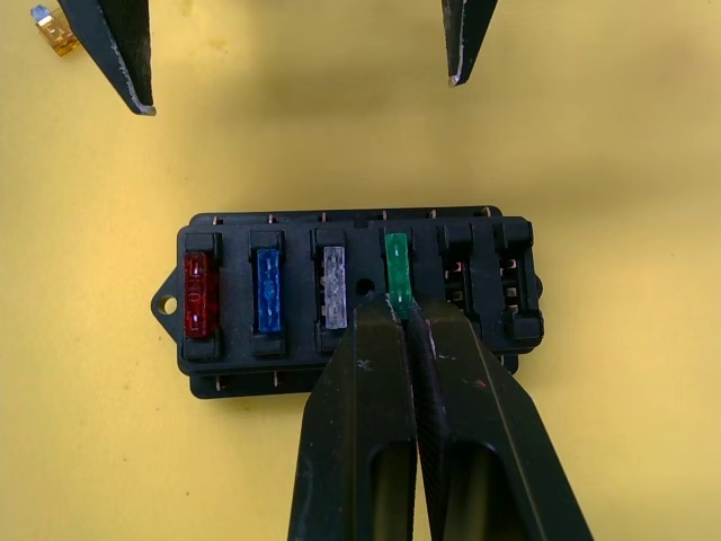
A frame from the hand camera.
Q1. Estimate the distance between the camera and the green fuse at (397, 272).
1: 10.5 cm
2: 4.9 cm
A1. 1: 10.5 cm

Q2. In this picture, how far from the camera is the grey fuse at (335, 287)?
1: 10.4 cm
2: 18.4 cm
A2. 1: 10.4 cm

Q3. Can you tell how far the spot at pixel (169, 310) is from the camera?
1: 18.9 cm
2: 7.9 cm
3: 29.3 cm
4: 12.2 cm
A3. 4: 12.2 cm

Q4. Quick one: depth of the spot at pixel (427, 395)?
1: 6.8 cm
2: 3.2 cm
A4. 1: 6.8 cm

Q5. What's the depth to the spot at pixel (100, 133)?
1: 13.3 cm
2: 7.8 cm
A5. 1: 13.3 cm

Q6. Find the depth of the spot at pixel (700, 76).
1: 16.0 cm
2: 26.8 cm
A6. 1: 16.0 cm

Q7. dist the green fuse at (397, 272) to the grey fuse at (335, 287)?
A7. 1.5 cm.

